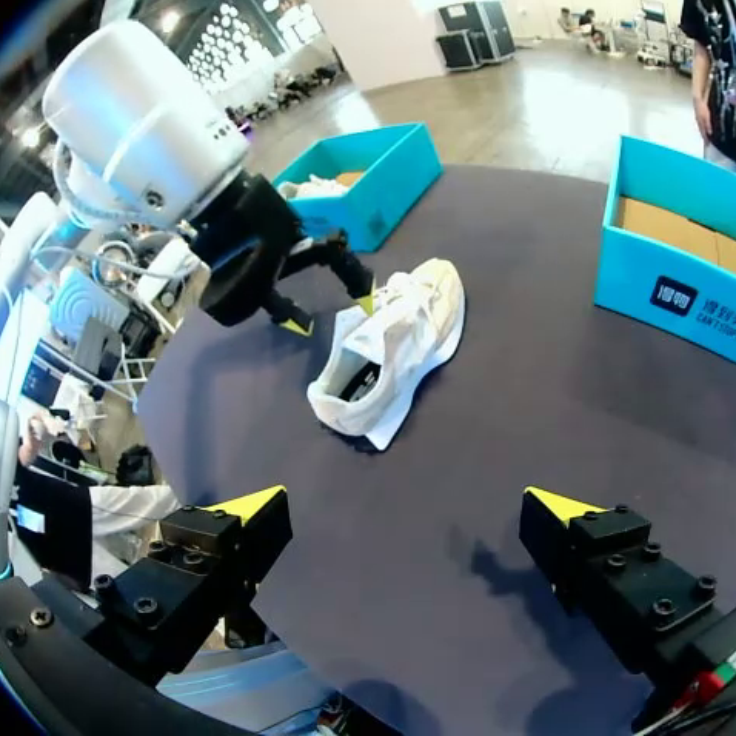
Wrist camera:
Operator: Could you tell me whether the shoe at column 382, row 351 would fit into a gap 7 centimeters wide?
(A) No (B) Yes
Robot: A
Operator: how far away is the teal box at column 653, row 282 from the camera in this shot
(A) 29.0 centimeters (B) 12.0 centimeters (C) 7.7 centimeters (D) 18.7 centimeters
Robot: A
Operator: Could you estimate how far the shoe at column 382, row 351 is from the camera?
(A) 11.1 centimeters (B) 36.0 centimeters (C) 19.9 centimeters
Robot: B
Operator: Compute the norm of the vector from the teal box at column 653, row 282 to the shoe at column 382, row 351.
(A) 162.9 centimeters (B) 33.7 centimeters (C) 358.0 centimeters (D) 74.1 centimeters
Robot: B
